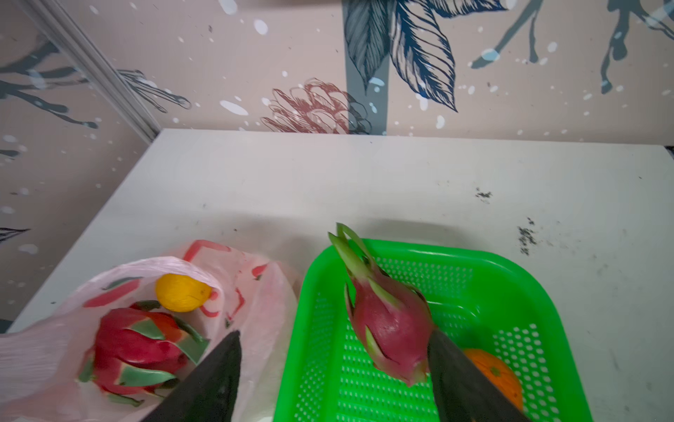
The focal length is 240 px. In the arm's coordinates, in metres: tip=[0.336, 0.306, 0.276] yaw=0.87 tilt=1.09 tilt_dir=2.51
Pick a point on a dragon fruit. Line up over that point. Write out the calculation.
Dragon fruit: pixel (139, 351)
Going straight down, the gripper lands at: (363, 375)
Offset right in the image ≈ -0.261 m
Offset up in the image ≈ 0.018 m
Image right, in the arm's axes = (cos(yaw), sin(yaw)) = (cos(0.87), sin(0.87)) = (0.645, 0.764)
Image up, in the arm's axes = (-sin(yaw), cos(yaw)) = (-0.764, 0.645)
Move = offset right × image right + offset up × image up = -0.261 × (0.645, 0.764) + 0.018 × (-0.764, 0.645) = (-0.182, -0.188) m
Goal = tip + move = (0.336, 0.306) + (-0.182, -0.188) = (0.154, 0.118) m
Distance to move = √((-0.182)² + (-0.188)²) = 0.262 m
Already lined up (within 0.02 m)? 0.262 ≥ 0.02, so no
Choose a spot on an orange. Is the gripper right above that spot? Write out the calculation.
Orange: pixel (500, 376)
Going straight down, the gripper lands at: (363, 375)
Offset right in the image ≈ 0.139 m
Offset up in the image ≈ -0.003 m
Image right, in the arm's axes = (cos(yaw), sin(yaw)) = (cos(0.87), sin(0.87)) = (0.645, 0.764)
Image up, in the arm's axes = (-sin(yaw), cos(yaw)) = (-0.764, 0.645)
Move = offset right × image right + offset up × image up = 0.139 × (0.645, 0.764) + (-0.003) × (-0.764, 0.645) = (0.092, 0.104) m
Goal = tip + move = (0.336, 0.306) + (0.092, 0.104) = (0.428, 0.410) m
Distance to move = √(0.092² + 0.104²) = 0.139 m
Lined up (within 0.02 m)? 0.139 ≥ 0.02, so no
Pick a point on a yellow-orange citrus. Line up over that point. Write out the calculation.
Yellow-orange citrus: pixel (182, 292)
Going straight down, the gripper lands at: (363, 375)
Offset right in the image ≈ -0.245 m
Offset up in the image ≈ 0.088 m
Image right, in the arm's axes = (cos(yaw), sin(yaw)) = (cos(0.87), sin(0.87)) = (0.645, 0.764)
Image up, in the arm's axes = (-sin(yaw), cos(yaw)) = (-0.764, 0.645)
Move = offset right × image right + offset up × image up = -0.245 × (0.645, 0.764) + 0.088 × (-0.764, 0.645) = (-0.225, -0.130) m
Goal = tip + move = (0.336, 0.306) + (-0.225, -0.130) = (0.111, 0.176) m
Distance to move = √((-0.225)² + (-0.130)²) = 0.260 m
Already lined up (within 0.02 m)? 0.260 ≥ 0.02, so no
